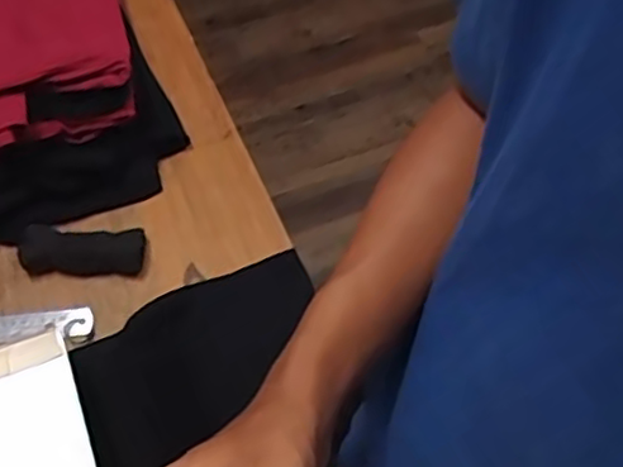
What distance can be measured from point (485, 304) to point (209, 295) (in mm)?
390

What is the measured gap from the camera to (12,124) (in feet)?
2.383

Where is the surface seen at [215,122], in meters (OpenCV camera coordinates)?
(-0.114, -0.133, 0.897)

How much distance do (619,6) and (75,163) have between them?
2.019 feet

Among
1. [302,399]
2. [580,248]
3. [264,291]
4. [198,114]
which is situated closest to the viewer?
[580,248]

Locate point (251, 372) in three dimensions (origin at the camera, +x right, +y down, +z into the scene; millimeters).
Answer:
(-57, 130, 724)

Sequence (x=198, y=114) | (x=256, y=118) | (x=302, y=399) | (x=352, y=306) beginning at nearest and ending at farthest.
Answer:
(x=302, y=399)
(x=352, y=306)
(x=198, y=114)
(x=256, y=118)

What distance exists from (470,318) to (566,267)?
0.081 meters

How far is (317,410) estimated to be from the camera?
0.394m

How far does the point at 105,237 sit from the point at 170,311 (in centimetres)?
12.0

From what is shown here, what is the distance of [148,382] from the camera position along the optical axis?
68.4cm

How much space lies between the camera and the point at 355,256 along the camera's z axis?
45.0 cm

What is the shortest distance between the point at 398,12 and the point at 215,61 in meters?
0.533

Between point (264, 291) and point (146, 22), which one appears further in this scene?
point (146, 22)

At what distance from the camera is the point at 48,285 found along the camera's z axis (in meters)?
0.776

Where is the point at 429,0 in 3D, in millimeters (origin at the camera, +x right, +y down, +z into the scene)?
(326, -644, 2104)

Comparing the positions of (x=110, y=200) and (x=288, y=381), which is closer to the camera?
(x=288, y=381)

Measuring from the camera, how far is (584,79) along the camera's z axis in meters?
0.326

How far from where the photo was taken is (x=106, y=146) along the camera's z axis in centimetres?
80.4

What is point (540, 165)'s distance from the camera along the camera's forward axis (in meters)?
0.360

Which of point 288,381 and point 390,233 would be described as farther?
point 390,233

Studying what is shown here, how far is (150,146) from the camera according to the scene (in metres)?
0.837

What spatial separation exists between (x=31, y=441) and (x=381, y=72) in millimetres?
1597
